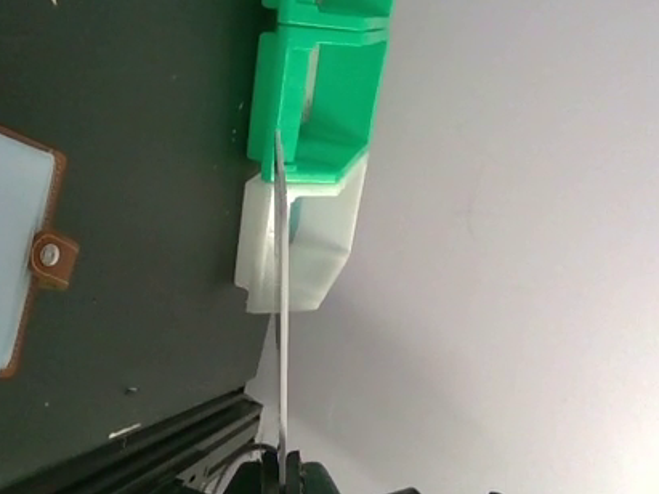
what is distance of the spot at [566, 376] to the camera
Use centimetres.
75.6 cm

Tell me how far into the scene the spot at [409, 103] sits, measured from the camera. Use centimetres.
80.5 cm

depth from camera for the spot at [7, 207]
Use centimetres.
23.8 cm

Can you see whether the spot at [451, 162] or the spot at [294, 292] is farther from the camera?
the spot at [451, 162]

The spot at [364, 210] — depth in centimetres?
80.1 cm

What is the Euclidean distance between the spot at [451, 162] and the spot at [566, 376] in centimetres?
28.8 cm

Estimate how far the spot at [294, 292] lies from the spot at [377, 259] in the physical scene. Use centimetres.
23.5 cm

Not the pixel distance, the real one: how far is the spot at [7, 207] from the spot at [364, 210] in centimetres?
58.9 cm

